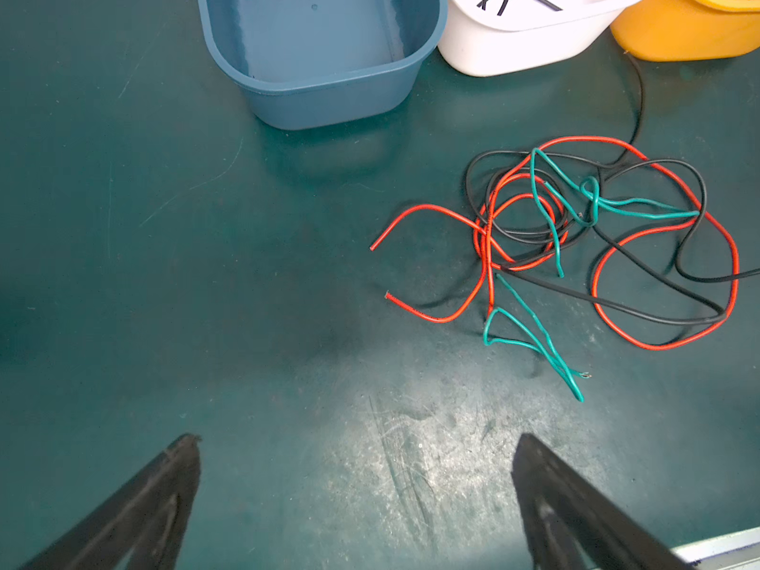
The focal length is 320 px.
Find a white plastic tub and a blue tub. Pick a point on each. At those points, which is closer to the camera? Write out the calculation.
White plastic tub: at (503, 36), depth ≈ 22.8 cm
Blue tub: at (323, 62), depth ≈ 27.7 cm
Compare the depths: 22.8 < 27.7
Closer to the camera: white plastic tub
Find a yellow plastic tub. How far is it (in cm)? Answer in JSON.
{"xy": [668, 30], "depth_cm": 25.1}
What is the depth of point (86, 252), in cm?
24.9
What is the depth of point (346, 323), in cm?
24.5
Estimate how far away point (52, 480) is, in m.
0.22
